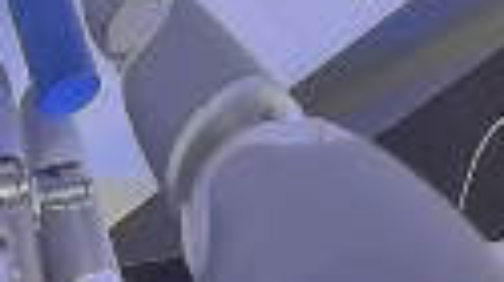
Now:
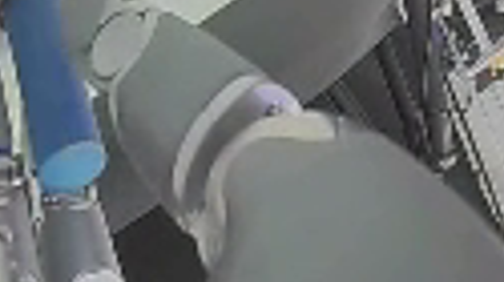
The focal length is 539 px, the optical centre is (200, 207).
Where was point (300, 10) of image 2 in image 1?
out of view
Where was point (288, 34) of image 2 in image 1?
out of view
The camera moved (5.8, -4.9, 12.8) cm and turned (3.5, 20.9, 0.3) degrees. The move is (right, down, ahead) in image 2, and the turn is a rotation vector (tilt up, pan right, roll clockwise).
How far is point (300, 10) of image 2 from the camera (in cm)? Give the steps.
In image 1: out of view, so can't triangulate
Depth by eye ≈ 31.5 cm
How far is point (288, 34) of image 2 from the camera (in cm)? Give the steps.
In image 1: out of view, so can't triangulate
Depth by eye ≈ 34.4 cm
